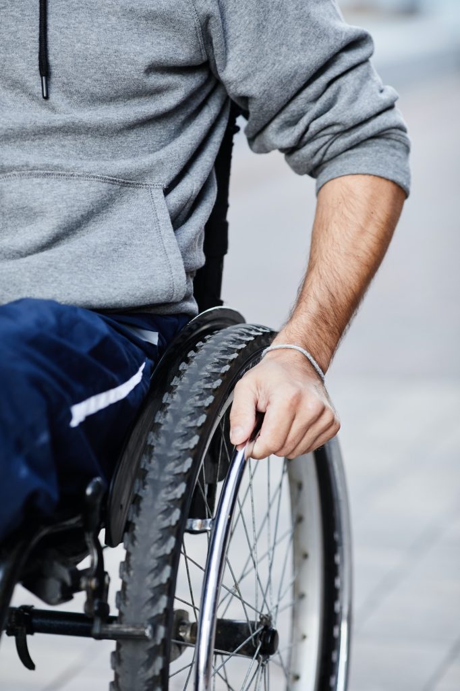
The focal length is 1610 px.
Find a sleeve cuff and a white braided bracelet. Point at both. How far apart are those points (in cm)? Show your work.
Sleeve cuff: pixel (369, 163), depth ≈ 192.9 cm
White braided bracelet: pixel (299, 350), depth ≈ 180.6 cm
Offset in the image plane ≈ 24.0 cm
Depth offset = 192.9 − 180.6 = 12.3 cm
Total distance = √(offset in the image plane² + depth offset²) = √(24.0² + 12.3²) = 27.0 cm
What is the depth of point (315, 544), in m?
2.176
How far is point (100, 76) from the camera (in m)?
1.813
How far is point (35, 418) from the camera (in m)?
1.524
